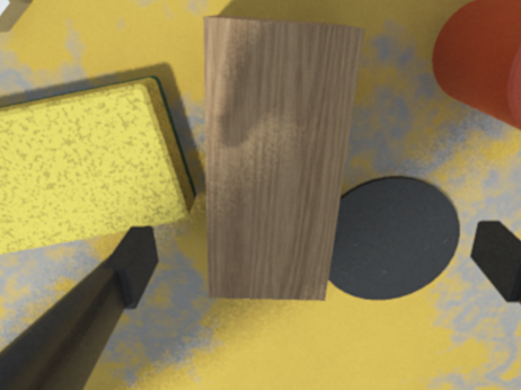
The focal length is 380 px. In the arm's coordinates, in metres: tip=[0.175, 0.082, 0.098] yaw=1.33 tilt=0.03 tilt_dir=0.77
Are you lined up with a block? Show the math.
Block: at (275, 152)
Where the gripper would land: (298, 161)
Offset right in the picture: about -0.010 m
Offset up in the picture: about 0.004 m
Picture right, in the arm's axes = (cos(yaw), sin(yaw)) = (cos(1.33), sin(1.33)) = (0.238, 0.971)
Picture up, in the arm's axes = (-sin(yaw), cos(yaw)) = (-0.971, 0.238)
Move = offset right * picture right + offset up * picture up = -0.010 * (0.238, 0.971) + 0.004 * (-0.971, 0.238) = (-0.006, -0.009) m
Goal = tip + move = (0.175, 0.082) + (-0.006, -0.009) = (0.169, 0.073) m
Length of the move = sqrt((-0.006)^2 + (-0.009)^2) = 0.011 m
Lined up (within 0.02 m)? 0.011 < 0.02, so yes
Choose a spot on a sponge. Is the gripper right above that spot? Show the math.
Sponge: at (65, 166)
Where the gripper would land: (298, 161)
Offset right in the picture: about -0.111 m
Offset up in the picture: about -0.008 m
Picture right, in the arm's axes = (cos(yaw), sin(yaw)) = (cos(1.33), sin(1.33)) = (0.238, 0.971)
Picture up, in the arm's axes = (-sin(yaw), cos(yaw)) = (-0.971, 0.238)
Move = offset right * picture right + offset up * picture up = -0.111 * (0.238, 0.971) + (-0.008) * (-0.971, 0.238) = (-0.019, -0.110) m
Goal = tip + move = (0.175, 0.082) + (-0.019, -0.110) = (0.156, -0.028) m
Length of the move = sqrt((-0.019)^2 + (-0.110)^2) = 0.112 m
Lined up (within 0.02 m)? 0.112 >= 0.02, so no
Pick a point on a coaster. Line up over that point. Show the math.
Coaster: at (393, 238)
Where the gripper would land: (298, 161)
Offset right in the picture: about 0.064 m
Offset up in the picture: about -0.071 m
Picture right, in the arm's axes = (cos(yaw), sin(yaw)) = (cos(1.33), sin(1.33)) = (0.238, 0.971)
Picture up, in the arm's axes = (-sin(yaw), cos(yaw)) = (-0.971, 0.238)
Move = offset right * picture right + offset up * picture up = 0.064 * (0.238, 0.971) + (-0.071) * (-0.971, 0.238) = (0.084, 0.045) m
Goal = tip + move = (0.175, 0.082) + (0.084, 0.045) = (0.259, 0.127) m
Length of the move = sqrt(0.084^2 + 0.045^2) = 0.095 m
Lined up to begin with (within 0.02 m)? 0.095 >= 0.02, so no
